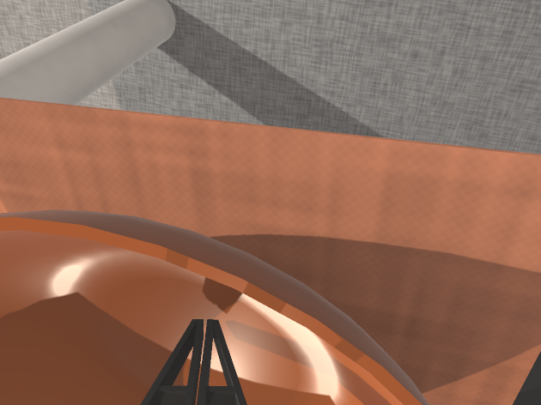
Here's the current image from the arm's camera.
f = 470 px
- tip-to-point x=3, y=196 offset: Left: 6.0 centimeters / up: 3.4 centimeters / forward: 1.9 centimeters
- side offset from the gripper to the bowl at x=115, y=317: Left: 3.1 centimeters
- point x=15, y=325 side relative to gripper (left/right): Left
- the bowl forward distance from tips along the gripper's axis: 1.5 centimeters
